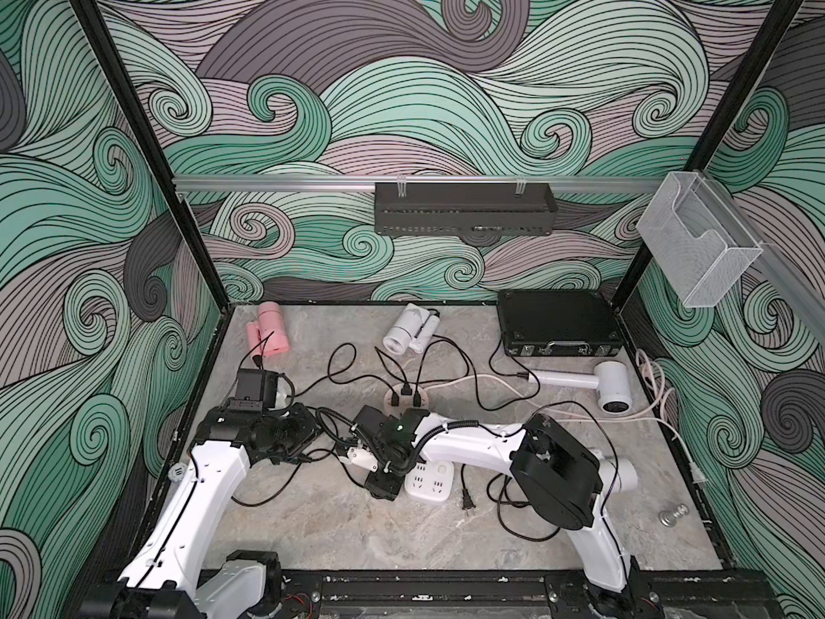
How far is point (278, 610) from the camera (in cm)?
72.8
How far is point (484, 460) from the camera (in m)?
0.562
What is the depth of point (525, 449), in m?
0.535
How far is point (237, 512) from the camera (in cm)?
84.6
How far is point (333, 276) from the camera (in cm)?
122.6
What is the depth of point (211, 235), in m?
1.100
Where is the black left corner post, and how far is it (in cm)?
(184, 212), 101.5 cm
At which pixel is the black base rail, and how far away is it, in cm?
(512, 598), 75.9 cm
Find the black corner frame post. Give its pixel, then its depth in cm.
(630, 285), 119.2 cm
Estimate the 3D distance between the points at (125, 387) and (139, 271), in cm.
24.9
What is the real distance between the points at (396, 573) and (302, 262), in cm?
81.9
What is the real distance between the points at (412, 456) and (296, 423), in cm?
21.6
